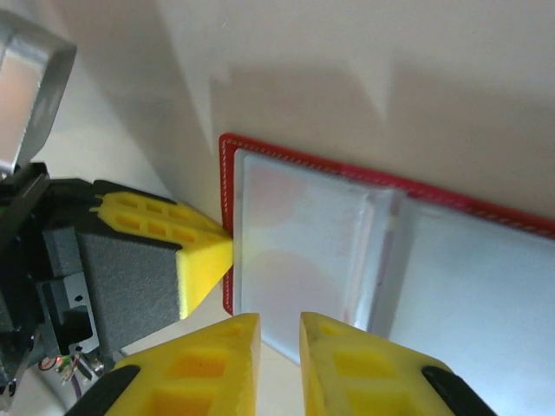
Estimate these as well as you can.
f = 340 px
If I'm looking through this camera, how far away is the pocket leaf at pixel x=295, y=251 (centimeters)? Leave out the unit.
14

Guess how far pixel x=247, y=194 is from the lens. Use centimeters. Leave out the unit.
14

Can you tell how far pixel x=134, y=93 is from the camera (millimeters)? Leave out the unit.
185

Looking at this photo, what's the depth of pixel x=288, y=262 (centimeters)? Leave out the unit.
14

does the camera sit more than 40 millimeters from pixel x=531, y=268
Yep.

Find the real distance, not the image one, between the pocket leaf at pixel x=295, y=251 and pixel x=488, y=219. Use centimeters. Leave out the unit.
7

